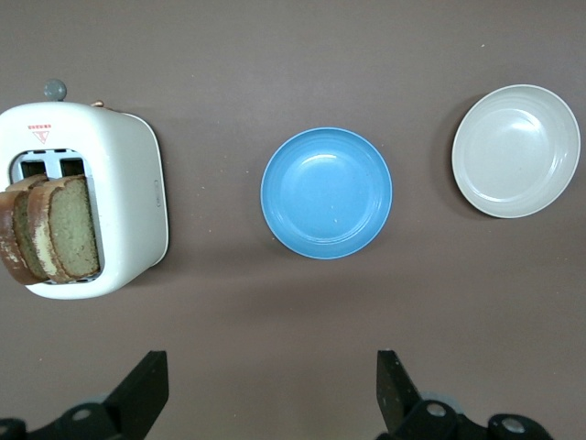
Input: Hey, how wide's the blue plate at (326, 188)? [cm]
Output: 19.7 centimetres.
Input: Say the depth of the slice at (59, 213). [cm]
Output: 35.0 centimetres.
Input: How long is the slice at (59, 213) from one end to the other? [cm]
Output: 10.4 centimetres.
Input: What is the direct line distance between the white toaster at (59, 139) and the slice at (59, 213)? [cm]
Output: 8.5 centimetres.
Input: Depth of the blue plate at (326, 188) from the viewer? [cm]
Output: 55.0 centimetres.
